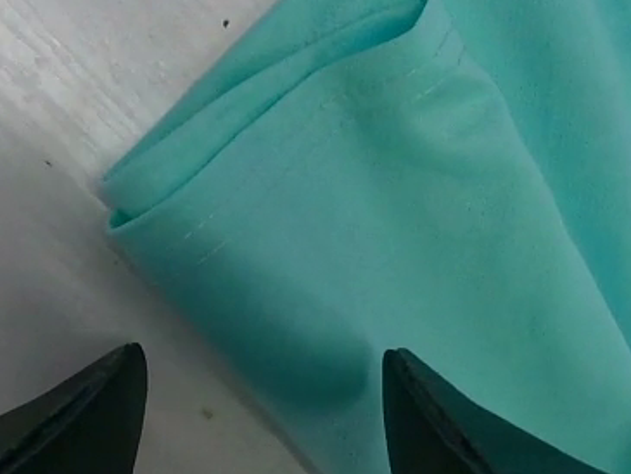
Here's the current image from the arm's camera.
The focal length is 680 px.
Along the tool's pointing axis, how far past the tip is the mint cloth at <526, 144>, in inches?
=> ~2.5 inches
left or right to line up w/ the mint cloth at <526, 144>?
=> right
